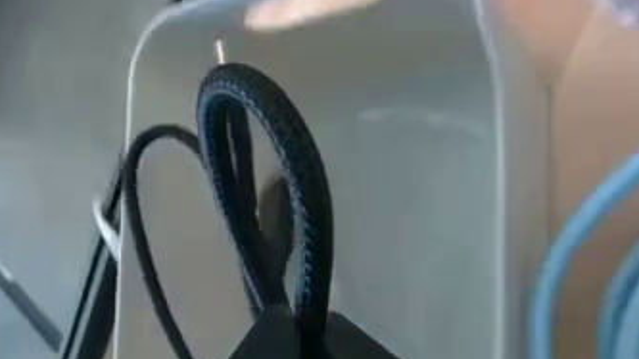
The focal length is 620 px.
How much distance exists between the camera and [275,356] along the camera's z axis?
83mm

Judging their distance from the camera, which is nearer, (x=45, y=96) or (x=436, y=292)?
(x=436, y=292)

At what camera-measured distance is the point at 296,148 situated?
3.75 inches

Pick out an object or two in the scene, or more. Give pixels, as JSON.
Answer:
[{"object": "black cable", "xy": [315, 223]}]

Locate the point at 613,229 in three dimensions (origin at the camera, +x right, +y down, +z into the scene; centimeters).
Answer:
(9.5, 1.7, 21.3)

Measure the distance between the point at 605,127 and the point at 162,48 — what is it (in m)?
0.160

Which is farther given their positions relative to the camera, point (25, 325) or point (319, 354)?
point (25, 325)

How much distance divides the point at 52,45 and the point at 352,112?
83.72 inches

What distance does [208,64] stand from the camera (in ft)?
0.812

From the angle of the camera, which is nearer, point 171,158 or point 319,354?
point 319,354

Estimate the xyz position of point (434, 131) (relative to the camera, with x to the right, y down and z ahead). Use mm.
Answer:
(44, -18, 253)

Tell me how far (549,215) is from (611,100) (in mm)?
42

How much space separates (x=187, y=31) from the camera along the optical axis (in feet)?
0.783

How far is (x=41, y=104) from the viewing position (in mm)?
2127

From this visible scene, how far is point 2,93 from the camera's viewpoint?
229.9cm

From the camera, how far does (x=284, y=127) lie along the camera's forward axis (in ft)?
0.318

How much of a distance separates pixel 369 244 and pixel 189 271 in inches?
2.99

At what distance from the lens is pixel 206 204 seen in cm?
25.3
